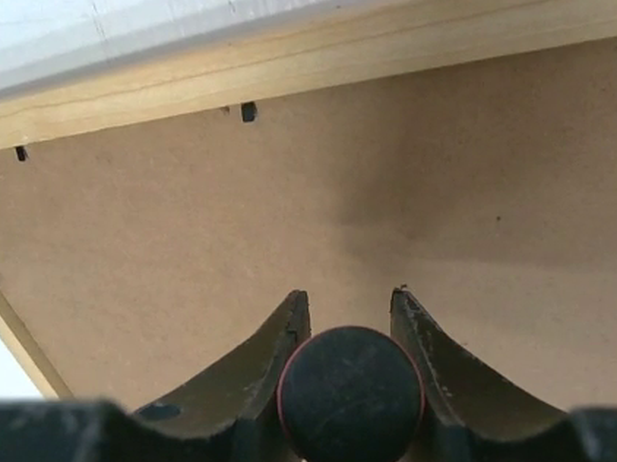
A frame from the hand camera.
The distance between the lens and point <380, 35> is 137 millimeters.
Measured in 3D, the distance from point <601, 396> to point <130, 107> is 174 millimeters.
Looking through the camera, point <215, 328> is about 244 millimeters away.
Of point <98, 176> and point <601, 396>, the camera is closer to point <601, 396>.
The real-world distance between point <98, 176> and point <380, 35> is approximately 134 millimeters.
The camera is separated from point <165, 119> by 195 millimeters.
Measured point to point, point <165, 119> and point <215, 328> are 92 millimeters apart.
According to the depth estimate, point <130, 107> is 190 millimeters from the camera.
